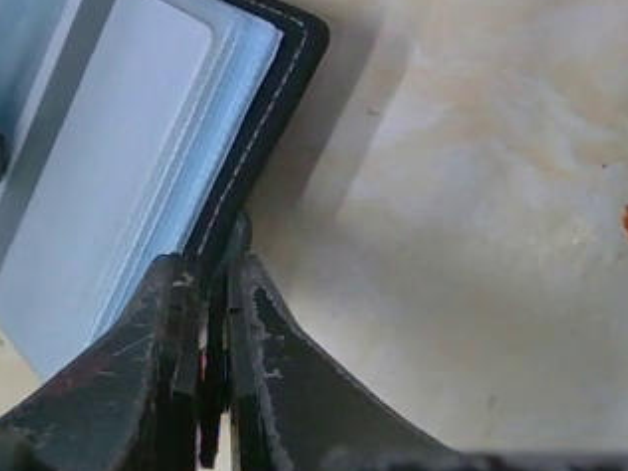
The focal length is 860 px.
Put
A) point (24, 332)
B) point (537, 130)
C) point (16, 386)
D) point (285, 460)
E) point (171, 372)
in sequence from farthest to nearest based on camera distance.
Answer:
point (16, 386), point (24, 332), point (537, 130), point (171, 372), point (285, 460)

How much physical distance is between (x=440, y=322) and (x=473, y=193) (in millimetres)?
27

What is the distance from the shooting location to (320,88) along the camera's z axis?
0.188 m

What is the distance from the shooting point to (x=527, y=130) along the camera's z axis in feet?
0.557

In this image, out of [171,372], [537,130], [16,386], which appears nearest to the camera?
[171,372]

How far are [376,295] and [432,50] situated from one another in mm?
52

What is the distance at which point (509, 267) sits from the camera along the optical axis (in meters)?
0.172

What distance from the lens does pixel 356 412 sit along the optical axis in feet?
0.278

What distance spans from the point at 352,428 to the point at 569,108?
10.6 centimetres

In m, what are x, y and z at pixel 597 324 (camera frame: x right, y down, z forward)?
(0.052, 0.016, 0.165)

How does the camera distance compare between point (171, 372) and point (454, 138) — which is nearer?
point (171, 372)

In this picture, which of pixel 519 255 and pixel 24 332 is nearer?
pixel 519 255

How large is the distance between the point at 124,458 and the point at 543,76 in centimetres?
12.8

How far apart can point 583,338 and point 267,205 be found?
71 millimetres

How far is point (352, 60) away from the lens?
18.5 centimetres

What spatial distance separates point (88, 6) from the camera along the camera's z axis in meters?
0.198

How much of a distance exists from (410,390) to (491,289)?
2.7 centimetres

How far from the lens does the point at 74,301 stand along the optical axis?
19.4cm

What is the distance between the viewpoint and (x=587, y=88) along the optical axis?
165mm

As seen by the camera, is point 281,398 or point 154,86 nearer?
point 281,398

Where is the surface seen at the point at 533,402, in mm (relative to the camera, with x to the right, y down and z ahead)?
(41, 31, 170)

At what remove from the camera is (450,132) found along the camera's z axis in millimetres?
176

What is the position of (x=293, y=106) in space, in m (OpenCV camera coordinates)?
(-0.005, -0.027, 0.176)
